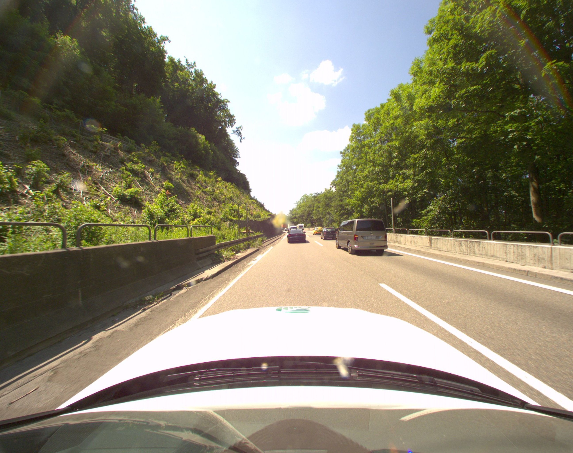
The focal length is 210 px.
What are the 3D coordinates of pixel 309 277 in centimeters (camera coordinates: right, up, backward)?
(59, -159, -666)

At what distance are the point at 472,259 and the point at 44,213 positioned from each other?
56.8ft

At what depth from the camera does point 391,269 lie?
773 centimetres

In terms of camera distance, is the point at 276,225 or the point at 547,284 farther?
the point at 276,225

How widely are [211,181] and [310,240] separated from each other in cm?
2076

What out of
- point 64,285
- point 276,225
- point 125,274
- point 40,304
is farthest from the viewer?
point 276,225

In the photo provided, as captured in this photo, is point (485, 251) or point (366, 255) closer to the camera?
point (485, 251)

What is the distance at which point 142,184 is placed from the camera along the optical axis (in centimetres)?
1913

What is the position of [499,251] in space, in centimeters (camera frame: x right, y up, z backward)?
(795, -97, -813)

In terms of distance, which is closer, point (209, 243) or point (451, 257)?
point (209, 243)

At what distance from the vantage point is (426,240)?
12.6m

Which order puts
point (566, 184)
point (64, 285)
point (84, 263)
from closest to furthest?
1. point (64, 285)
2. point (84, 263)
3. point (566, 184)

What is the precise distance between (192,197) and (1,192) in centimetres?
1556

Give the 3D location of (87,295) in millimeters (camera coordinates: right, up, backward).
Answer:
(-3324, -1131, -3510)

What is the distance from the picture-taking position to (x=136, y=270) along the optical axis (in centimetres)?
457

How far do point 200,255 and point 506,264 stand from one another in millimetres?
10850

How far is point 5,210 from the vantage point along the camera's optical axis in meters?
8.12

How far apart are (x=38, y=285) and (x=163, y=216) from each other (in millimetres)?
11593

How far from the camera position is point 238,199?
140 feet

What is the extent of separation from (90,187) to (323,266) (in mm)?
15900

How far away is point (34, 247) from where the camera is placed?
19.5 ft

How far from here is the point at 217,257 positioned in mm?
9184

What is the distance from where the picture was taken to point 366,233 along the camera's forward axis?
10.7 meters
